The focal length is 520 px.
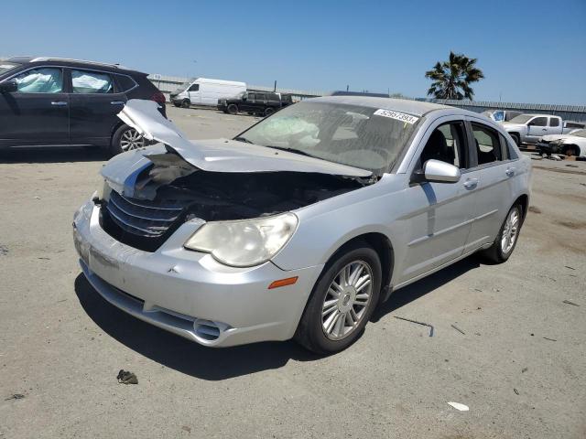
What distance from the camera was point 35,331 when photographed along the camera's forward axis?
331 cm

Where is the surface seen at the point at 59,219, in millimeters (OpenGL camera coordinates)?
(-2585, -5, -5738)

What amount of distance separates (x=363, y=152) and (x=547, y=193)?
876cm

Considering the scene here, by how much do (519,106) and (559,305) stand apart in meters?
35.5

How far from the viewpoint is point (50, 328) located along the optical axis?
3.36 m

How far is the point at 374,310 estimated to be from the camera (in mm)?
3793

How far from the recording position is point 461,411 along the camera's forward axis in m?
2.94

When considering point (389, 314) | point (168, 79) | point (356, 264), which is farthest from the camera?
point (168, 79)

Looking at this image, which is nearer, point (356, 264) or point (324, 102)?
point (356, 264)

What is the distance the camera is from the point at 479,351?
3.67 m

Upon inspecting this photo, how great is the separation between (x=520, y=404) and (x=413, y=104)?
2595 mm

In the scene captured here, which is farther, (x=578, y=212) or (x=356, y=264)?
(x=578, y=212)

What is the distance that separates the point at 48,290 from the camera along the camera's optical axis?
3922mm

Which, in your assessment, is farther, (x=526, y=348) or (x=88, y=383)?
(x=526, y=348)

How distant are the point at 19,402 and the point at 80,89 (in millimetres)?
7535

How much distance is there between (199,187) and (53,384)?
4.94 feet

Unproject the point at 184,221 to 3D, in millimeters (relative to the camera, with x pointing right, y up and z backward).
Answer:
(-632, -13, -3025)

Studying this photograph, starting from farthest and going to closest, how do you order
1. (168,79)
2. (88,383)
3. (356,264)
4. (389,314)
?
(168,79), (389,314), (356,264), (88,383)

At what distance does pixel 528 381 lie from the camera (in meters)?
3.34

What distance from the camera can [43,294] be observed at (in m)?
3.84

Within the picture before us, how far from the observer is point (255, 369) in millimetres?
3129

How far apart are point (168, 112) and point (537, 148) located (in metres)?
17.9

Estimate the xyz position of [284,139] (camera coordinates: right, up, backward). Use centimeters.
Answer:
(-7, 69, -445)
